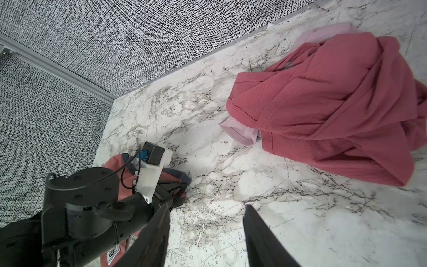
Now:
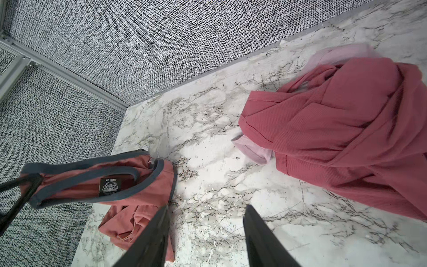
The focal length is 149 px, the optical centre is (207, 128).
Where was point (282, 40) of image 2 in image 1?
[269, 23]
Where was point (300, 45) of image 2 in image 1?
[286, 28]
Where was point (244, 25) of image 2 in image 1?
[231, 8]
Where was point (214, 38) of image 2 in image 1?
[201, 22]
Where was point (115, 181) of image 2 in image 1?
moved
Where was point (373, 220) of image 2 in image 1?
[353, 191]
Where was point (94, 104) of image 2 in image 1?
[78, 96]
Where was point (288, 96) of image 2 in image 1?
[273, 74]
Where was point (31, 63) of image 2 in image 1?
[5, 50]
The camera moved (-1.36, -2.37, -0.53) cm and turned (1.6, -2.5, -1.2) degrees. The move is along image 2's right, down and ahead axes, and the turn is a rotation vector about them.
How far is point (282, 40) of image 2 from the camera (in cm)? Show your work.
Same point in image 1: (269, 23)
Lens distortion: small, but non-square pixels can throw off triangulation
Depth ≈ 39.6 cm
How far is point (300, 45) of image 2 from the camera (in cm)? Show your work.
Same point in image 1: (286, 28)
Lens distortion: small, but non-square pixels can throw off triangulation
Depth ≈ 35.5 cm
